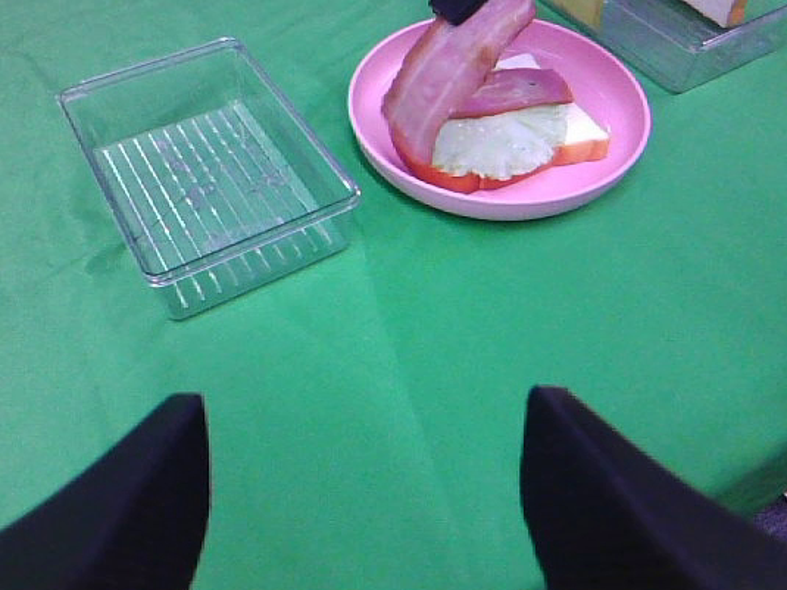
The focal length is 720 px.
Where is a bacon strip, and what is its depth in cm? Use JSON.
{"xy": [447, 62], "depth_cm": 44.4}
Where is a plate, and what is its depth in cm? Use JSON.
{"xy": [608, 91], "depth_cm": 53.9}
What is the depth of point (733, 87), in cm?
57.1
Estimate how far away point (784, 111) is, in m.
0.55
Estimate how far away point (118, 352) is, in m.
0.42
